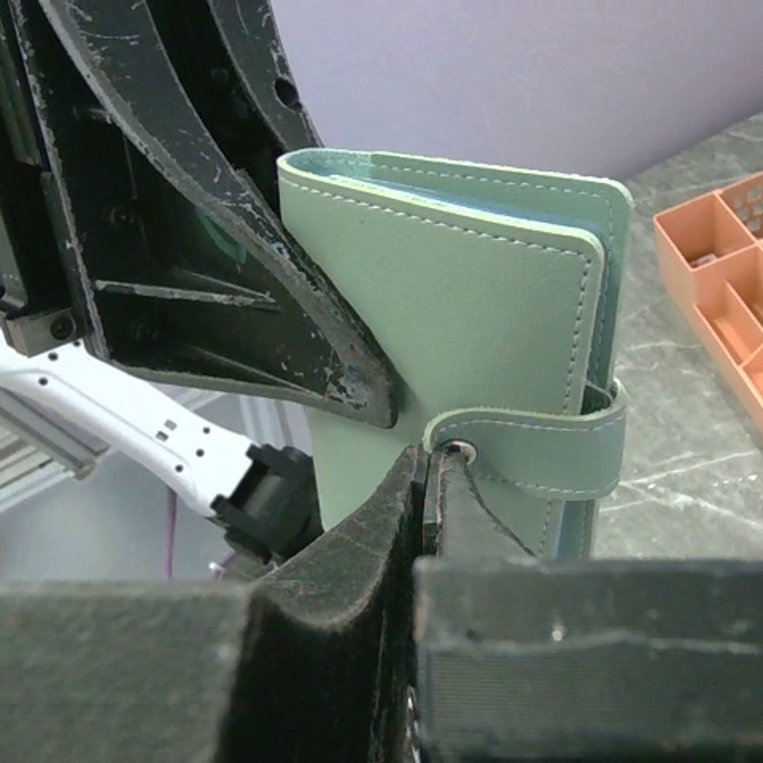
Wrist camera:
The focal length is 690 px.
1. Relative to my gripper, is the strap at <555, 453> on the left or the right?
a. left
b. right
b.
